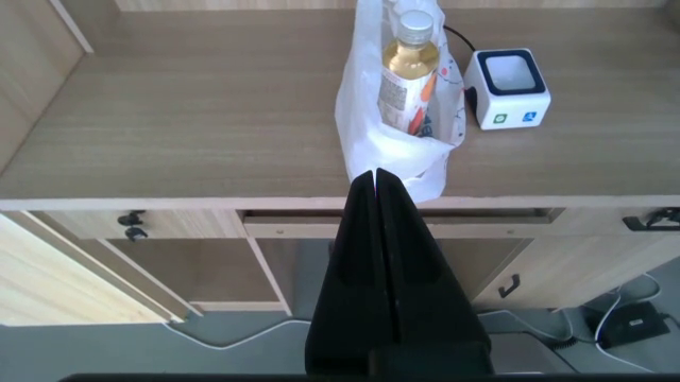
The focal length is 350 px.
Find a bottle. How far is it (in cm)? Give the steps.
Position in the image: (411, 53)
Opposite edges: (382, 69), (435, 74)
Span in the image = √((435 - 382)² + (74 - 69)²) = 53 px
Physical span ≈ 6.7 cm
Depth = focal length × physical span / span in the image = 350 × 6.7 / 53 = 44.2 cm
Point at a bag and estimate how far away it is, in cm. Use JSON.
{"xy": [411, 155], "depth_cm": 38.9}
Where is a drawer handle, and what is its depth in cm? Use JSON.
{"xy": [504, 292], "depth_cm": 83.9}
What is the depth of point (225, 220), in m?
0.568
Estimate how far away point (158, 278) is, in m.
0.872
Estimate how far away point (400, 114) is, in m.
0.482
